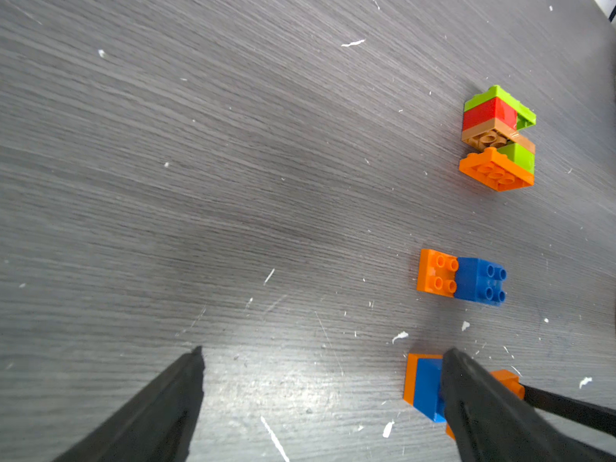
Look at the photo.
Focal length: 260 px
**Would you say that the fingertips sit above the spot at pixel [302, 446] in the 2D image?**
yes

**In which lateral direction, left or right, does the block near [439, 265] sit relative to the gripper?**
right

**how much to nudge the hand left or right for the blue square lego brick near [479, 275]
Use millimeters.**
124 to the right

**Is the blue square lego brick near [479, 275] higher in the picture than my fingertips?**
yes

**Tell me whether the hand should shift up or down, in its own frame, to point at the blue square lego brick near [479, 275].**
down

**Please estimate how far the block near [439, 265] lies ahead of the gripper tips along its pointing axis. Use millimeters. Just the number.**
103

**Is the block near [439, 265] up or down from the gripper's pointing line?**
down

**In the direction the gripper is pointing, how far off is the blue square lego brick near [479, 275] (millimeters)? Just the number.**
98

